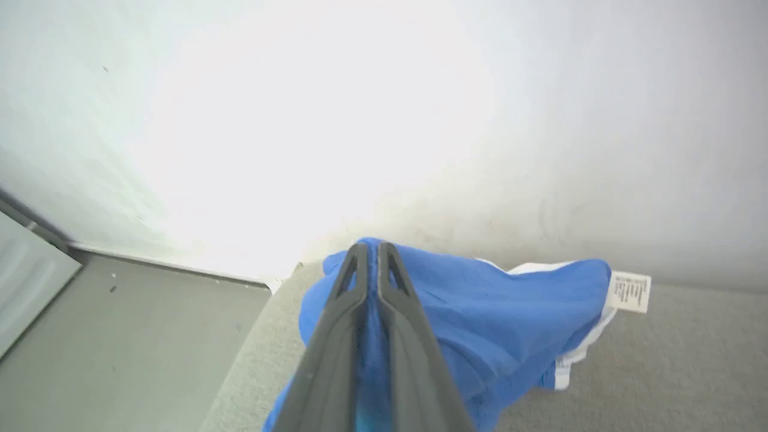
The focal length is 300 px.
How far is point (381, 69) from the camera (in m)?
0.276
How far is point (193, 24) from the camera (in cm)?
29.5
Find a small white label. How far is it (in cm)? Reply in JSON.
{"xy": [629, 291], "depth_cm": 21.1}
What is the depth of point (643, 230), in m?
0.323
